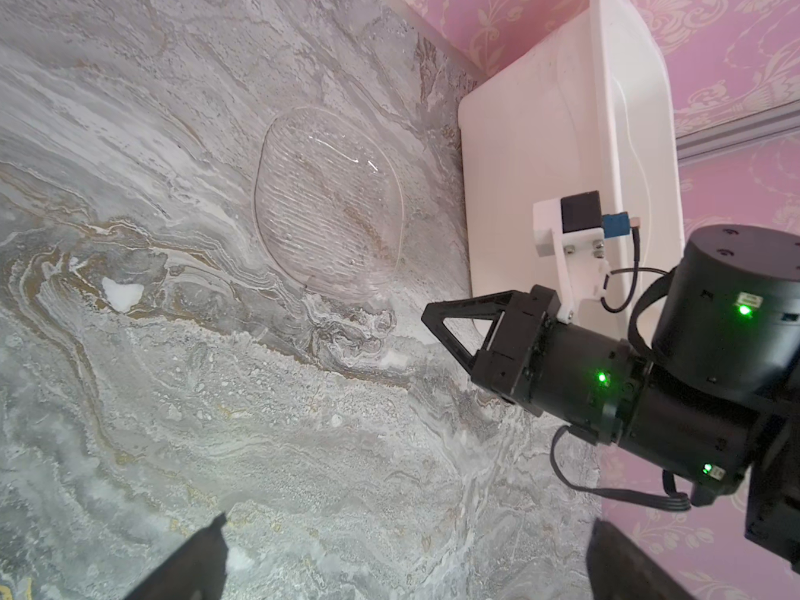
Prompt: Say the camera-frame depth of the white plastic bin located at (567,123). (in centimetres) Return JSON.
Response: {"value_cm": 37.3}

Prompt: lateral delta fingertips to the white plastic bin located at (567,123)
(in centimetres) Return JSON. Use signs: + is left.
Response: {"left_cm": -15.5}

